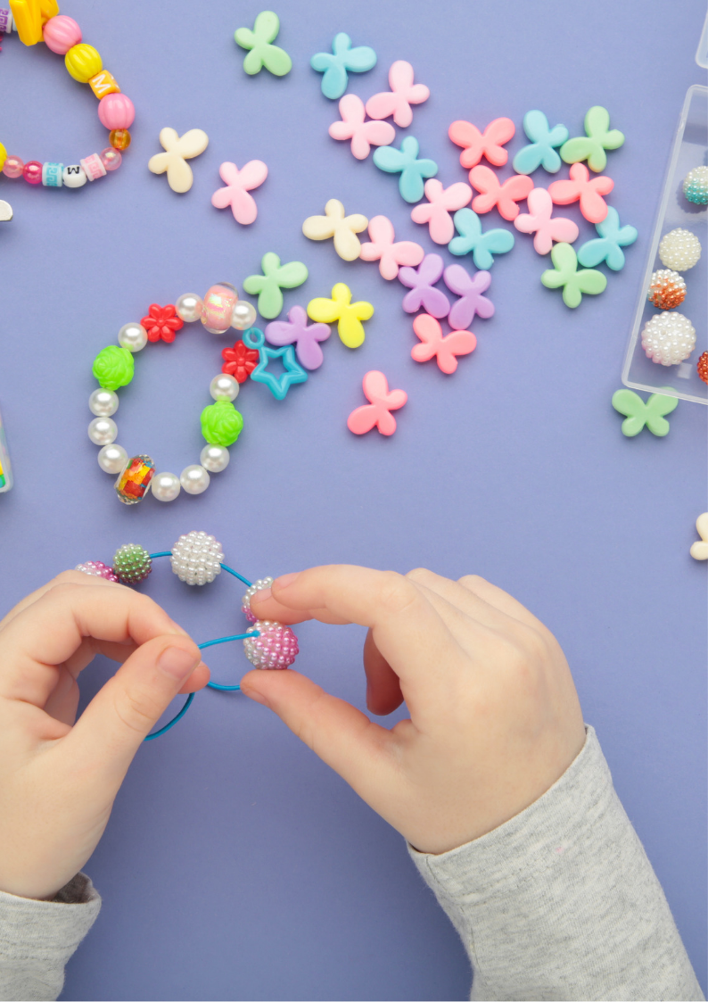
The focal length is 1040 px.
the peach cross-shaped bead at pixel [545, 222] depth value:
33.1 centimetres
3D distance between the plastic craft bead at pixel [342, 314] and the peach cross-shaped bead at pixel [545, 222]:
7.1 centimetres
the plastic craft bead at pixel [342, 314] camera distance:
32.4 centimetres
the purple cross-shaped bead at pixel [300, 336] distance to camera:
32.4 centimetres
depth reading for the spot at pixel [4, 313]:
32.3 centimetres
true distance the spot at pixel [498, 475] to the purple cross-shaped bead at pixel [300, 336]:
7.7 centimetres
